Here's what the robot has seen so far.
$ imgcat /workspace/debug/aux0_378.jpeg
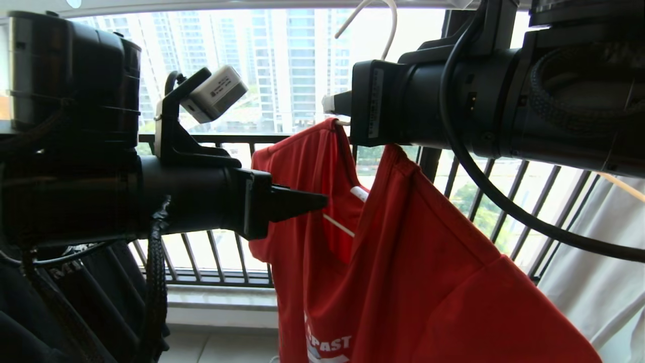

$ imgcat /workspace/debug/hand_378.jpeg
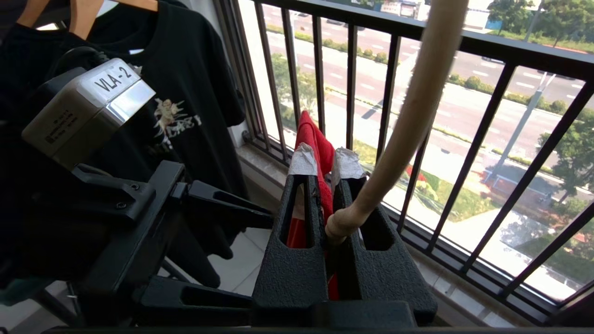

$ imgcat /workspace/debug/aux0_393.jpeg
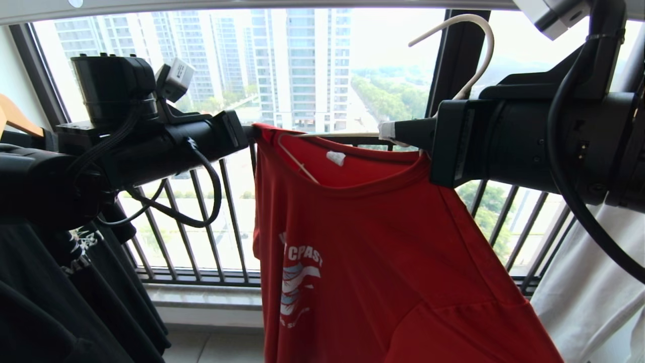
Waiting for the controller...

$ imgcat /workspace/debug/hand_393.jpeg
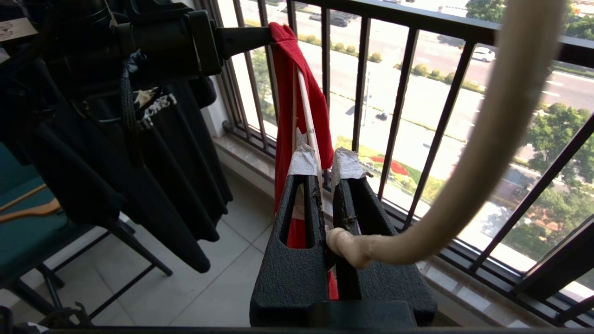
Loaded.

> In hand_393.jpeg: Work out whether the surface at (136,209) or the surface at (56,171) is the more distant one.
the surface at (136,209)
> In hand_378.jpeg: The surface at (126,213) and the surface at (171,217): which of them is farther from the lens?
the surface at (171,217)
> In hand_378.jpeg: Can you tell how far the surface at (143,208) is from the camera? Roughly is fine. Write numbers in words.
seven inches
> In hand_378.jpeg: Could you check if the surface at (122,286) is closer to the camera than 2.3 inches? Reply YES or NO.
NO
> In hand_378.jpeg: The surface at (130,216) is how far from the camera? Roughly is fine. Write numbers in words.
six inches
